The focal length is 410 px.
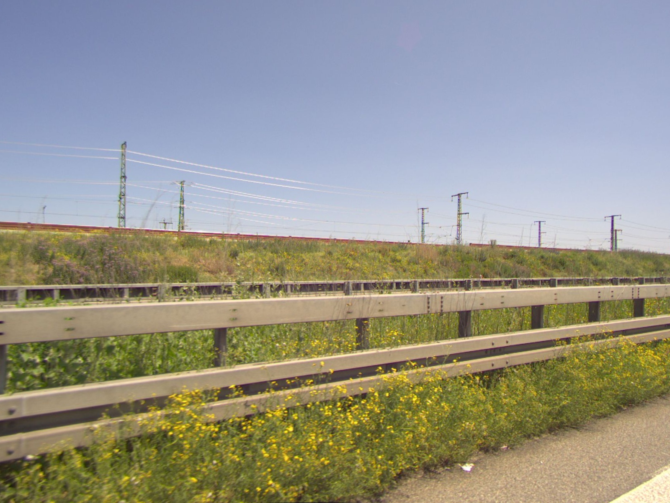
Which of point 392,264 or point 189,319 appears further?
point 392,264

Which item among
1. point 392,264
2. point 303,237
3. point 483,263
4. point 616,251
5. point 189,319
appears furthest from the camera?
point 616,251

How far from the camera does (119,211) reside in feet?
134

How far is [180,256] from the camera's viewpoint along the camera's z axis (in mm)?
26419

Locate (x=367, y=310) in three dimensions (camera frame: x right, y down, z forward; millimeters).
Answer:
(267, 480, 3485)

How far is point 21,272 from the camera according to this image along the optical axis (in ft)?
66.9

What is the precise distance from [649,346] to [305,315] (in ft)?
16.4

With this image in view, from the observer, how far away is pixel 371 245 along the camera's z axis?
1474 inches

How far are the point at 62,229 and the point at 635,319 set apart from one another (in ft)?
106

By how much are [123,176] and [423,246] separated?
1215 inches

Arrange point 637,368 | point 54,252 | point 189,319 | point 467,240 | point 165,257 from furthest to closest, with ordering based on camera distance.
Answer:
point 467,240 → point 165,257 → point 54,252 → point 637,368 → point 189,319

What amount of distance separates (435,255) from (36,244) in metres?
31.4

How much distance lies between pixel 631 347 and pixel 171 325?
498cm

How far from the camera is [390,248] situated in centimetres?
3862

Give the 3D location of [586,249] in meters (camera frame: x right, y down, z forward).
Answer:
(35.04, -0.32, 59.68)

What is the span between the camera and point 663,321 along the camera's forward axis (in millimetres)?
6292

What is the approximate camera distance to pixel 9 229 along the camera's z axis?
83.7 ft

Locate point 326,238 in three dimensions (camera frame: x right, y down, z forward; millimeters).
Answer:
(-806, -1167, 37754)

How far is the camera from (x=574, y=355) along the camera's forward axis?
443cm

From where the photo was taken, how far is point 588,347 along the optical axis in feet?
14.4

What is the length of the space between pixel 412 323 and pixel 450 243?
129 feet

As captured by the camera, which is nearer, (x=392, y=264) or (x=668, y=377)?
(x=668, y=377)

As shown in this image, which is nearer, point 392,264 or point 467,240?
point 392,264
